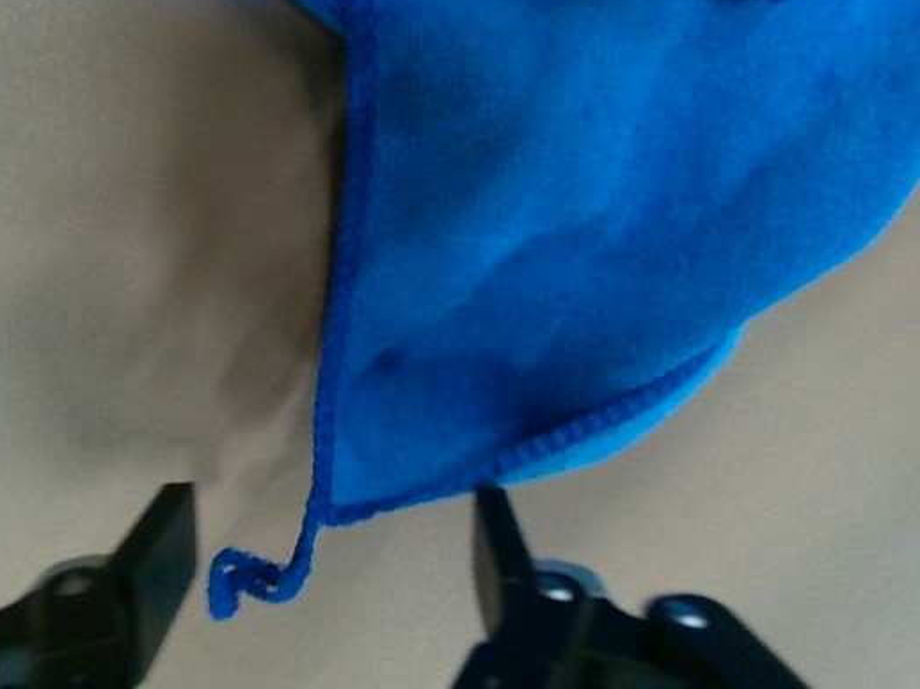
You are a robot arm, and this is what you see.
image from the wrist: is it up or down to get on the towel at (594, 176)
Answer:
up
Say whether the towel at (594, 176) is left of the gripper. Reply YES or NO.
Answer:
NO.
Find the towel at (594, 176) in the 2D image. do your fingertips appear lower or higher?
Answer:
Lower.
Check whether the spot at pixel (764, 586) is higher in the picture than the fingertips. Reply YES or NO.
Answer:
NO.
